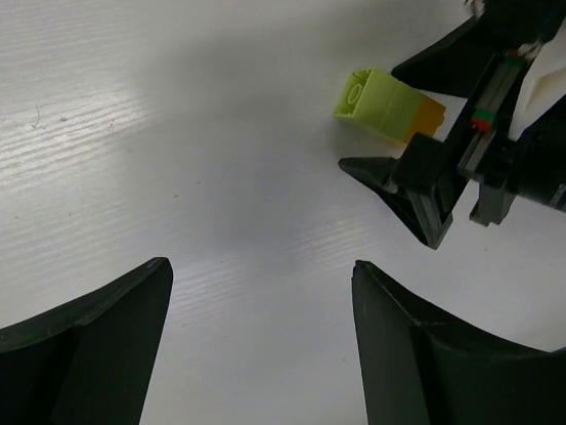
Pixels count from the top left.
(1) How far away does point (343, 291) sit from the point where this was shot? In centimetres, please. Leave out the unit.
Solution: 30.5
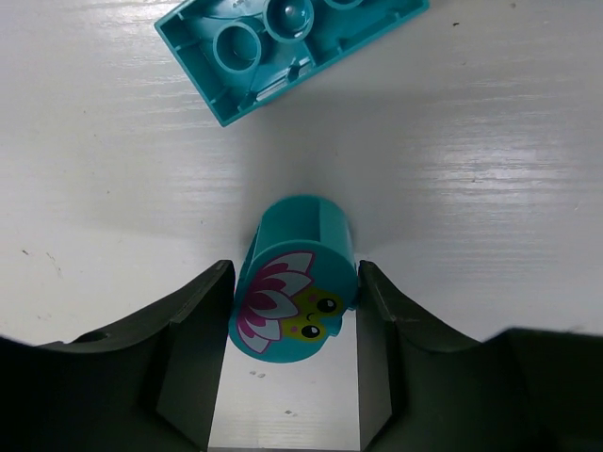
(2) How far away does point (339, 436) sit from the point where this was shot? In centimetres, please. Leave out the unit.
Solution: 24.1
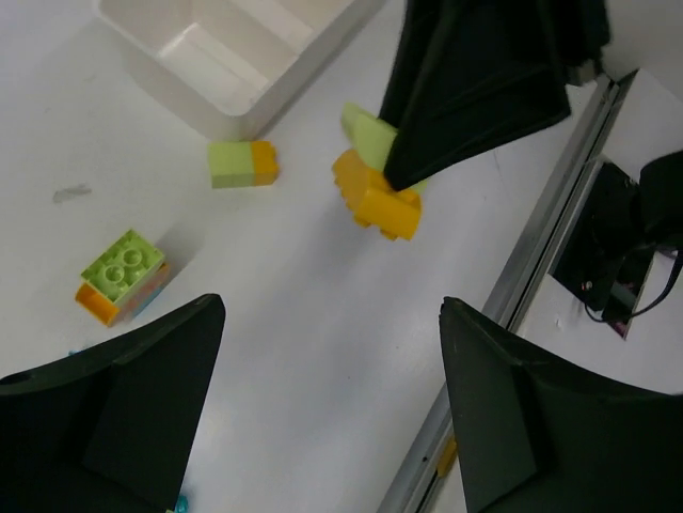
(3) How far away does point (280, 482) sit from the point where this was shot? In centimetres, please. Leave out the unit.
Solution: 35.4
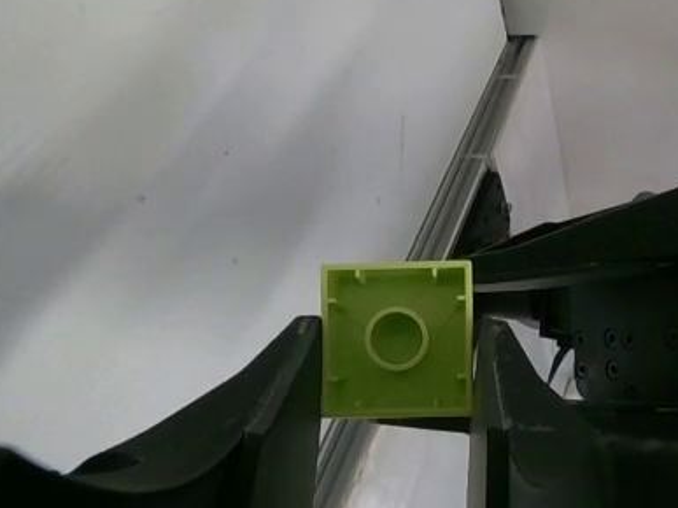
(4) How far away does point (200, 91) sit from the point where this was shot? In centimetres, please. Leave out the unit.
Solution: 29.9
